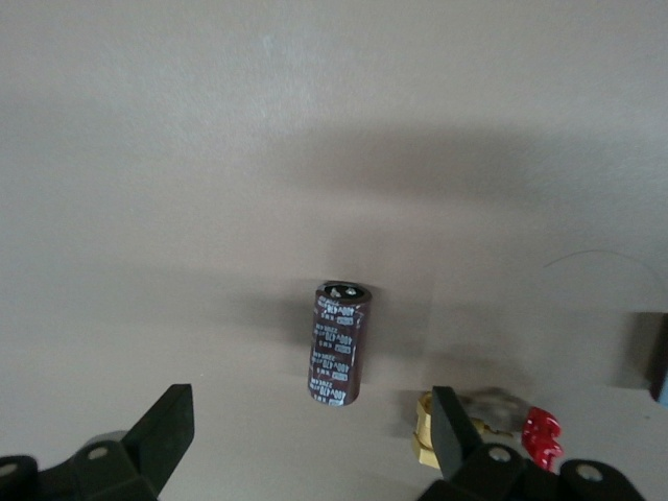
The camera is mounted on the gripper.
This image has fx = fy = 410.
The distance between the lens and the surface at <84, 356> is 25.6 centimetres.
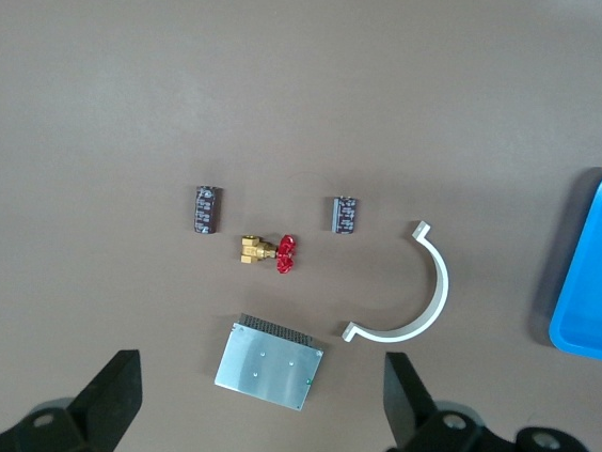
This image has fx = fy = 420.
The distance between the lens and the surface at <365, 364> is 61.9 centimetres.
